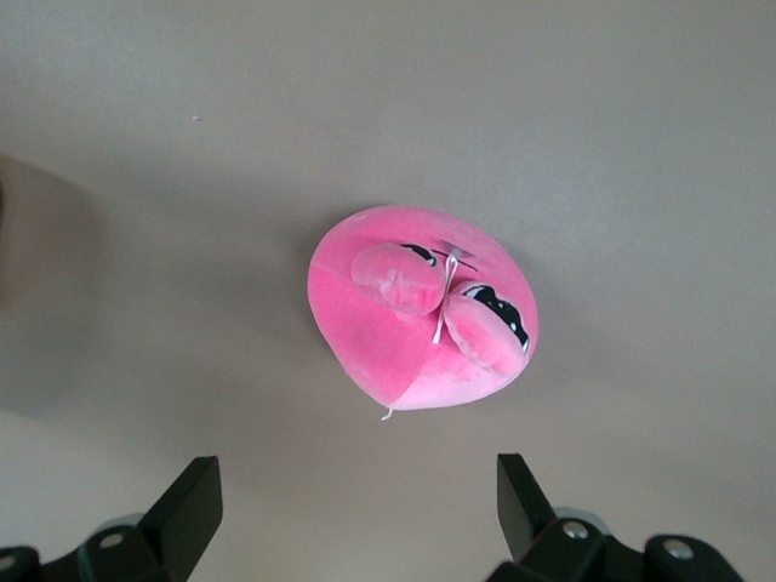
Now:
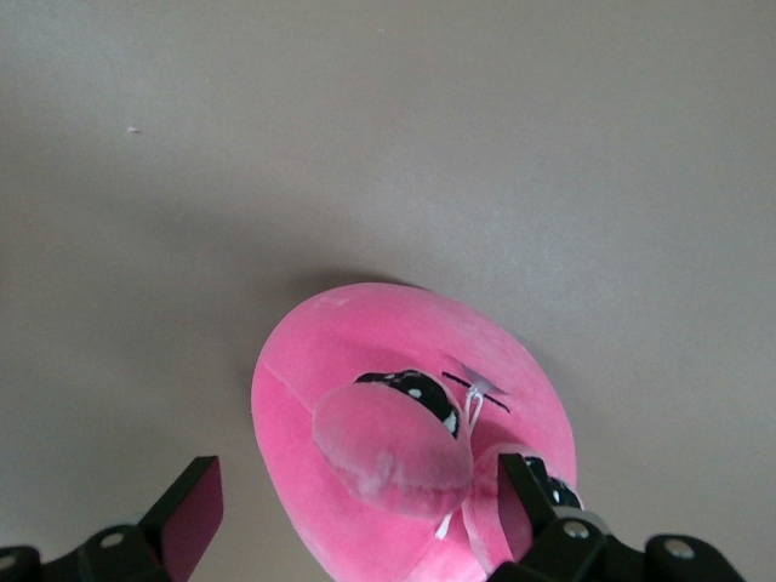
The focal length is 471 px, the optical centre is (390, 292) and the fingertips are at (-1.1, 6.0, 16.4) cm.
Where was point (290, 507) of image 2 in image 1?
[343, 351]
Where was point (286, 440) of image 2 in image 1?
[336, 305]
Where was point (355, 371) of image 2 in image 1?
[374, 245]
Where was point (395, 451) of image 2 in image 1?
[397, 268]
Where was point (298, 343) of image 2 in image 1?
[336, 245]
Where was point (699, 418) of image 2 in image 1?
[641, 288]
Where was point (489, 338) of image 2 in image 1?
[465, 231]
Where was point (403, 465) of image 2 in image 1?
[401, 273]
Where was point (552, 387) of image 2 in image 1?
[515, 264]
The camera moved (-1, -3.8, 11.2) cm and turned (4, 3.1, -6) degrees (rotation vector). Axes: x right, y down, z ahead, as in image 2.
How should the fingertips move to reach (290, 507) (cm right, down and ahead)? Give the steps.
Same point in image 1: (343, 351)
Lens distortion: small
Without the rotation = (343, 351) rotated by (-4, -3.1, 6) degrees = (309, 379)
Disparity in y = 379 − 507 = -128 px
Pixels from centre = 379 − 292 = 87 px
Depth = (focal length × move down − pixels from centre × move ahead) ÷ disparity = (471 × (-3.8) − 87 × 11.2) ÷ (-128) = (-1789.8 − 974.4) ÷ (-128) = -2764.2 ÷ (-128) = 21.6 cm
Right of the camera = (x − centre x) × depth ÷ focal length = (290 − 390) × 21.6 ÷ 471 = -4.6 cm
Down from the camera = (y − centre y) × depth ÷ focal length = (507 − 292) × 21.6 ÷ 471 = 9.9 cm
From the fingertips = (right, down, depth) − fingertips = (-4.6, 9.9, 21.6) − (-1.1, 6.0, 16.4) = (-3.5, 3.9, 5.2) cm
Between the fingers? no
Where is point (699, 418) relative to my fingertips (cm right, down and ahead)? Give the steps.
Same point in image 1: (641, 288)
Lens distortion: small
Without the rotation = (641, 288) rotated by (-4, -3.1, 6) degrees = (607, 345)
Disparity in x = 607 − 699 = -92 px
Pixels from centre = 607 − 390 = 217 px
Depth = (focal length × move right − pixels from centre × move ahead) ÷ disparity = (471 × (-1) − 217 × 11.2) ÷ (-92) = (-471 − 2430.4) ÷ (-92) = -2901.4 ÷ (-92) = 31.5 cm
Right of the camera ≈ 20.9 cm
Down from the camera ≈ 8.5 cm
From the fingertips = (right, down, depth) − fingertips = (20.9, 8.5, 31.5) − (-1.1, 6.0, 16.4) = (22.0, 2.5, 15.1) cm
Between the fingers? no
